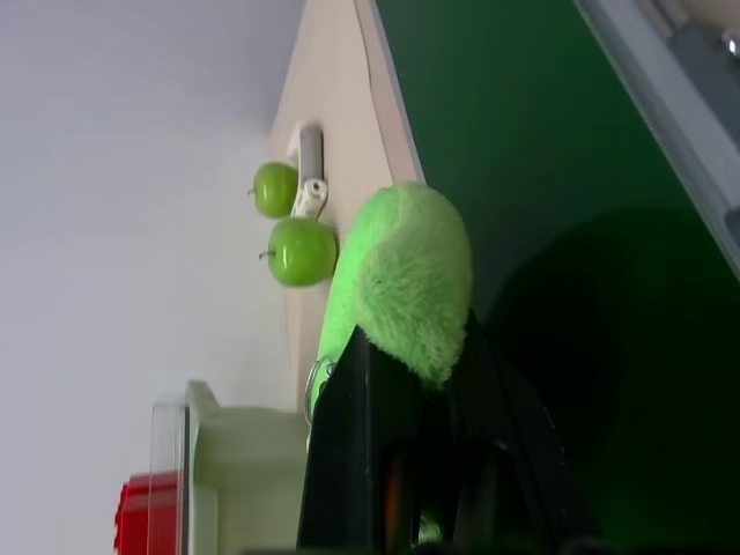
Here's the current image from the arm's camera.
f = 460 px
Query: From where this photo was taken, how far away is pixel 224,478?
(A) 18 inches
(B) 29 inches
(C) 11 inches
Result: C
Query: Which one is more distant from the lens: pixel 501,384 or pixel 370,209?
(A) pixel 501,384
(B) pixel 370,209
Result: B
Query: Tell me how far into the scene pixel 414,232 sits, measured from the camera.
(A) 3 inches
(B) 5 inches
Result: A
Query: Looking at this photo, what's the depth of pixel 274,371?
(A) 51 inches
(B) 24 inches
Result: B
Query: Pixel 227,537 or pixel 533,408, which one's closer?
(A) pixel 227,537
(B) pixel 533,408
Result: B
